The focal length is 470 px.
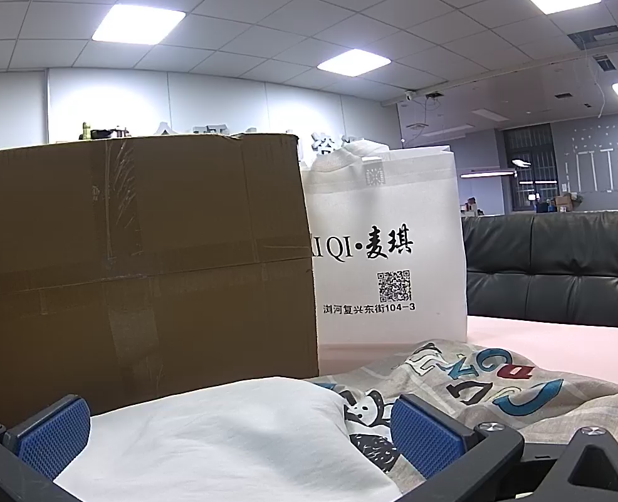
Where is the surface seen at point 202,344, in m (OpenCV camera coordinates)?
(-0.109, 0.096, 0.467)

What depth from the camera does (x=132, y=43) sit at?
3.48m

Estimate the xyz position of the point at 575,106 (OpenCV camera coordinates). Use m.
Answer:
(3.834, -2.070, 5.652)

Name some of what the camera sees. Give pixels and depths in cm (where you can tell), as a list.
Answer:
- white bag (385, 259): 61.2 cm
- white garment (229, 450): 27.2 cm
- printed sheet (567, 409)

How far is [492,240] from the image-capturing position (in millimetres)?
1673

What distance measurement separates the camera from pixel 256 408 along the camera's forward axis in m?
0.31

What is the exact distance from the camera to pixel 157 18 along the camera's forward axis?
10.159ft

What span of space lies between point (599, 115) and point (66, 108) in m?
6.73

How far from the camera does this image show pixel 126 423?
0.32m

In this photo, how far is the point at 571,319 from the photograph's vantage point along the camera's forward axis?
1.36 metres

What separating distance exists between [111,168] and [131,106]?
405.4 cm

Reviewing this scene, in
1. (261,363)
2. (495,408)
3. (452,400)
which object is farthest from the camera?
(261,363)

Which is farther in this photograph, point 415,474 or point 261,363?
point 261,363

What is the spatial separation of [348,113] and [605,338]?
5444mm

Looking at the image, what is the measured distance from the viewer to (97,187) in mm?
419

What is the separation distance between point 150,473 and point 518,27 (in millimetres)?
4566

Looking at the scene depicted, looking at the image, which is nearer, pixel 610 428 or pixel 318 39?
pixel 610 428

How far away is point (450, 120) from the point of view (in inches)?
240.94
